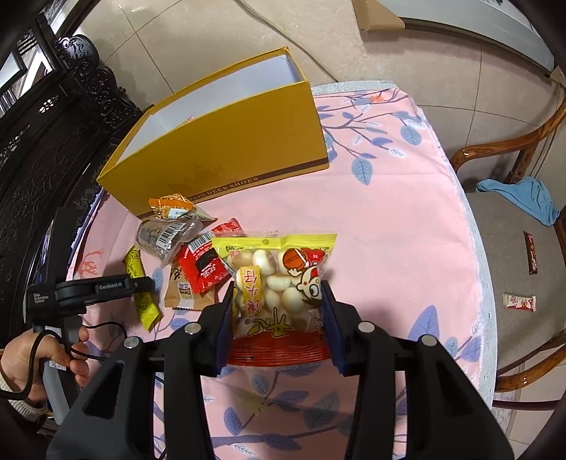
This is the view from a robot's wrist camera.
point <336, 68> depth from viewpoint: 37 centimeters
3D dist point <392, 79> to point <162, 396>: 68 centimeters
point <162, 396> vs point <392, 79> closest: Point <162, 396>
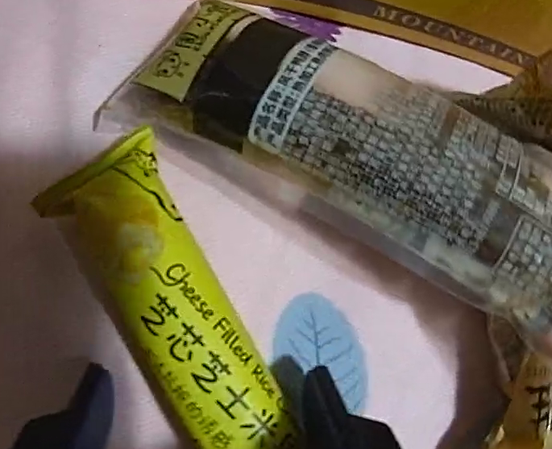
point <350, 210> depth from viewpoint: 12 centimeters
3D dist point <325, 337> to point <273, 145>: 6 centimeters
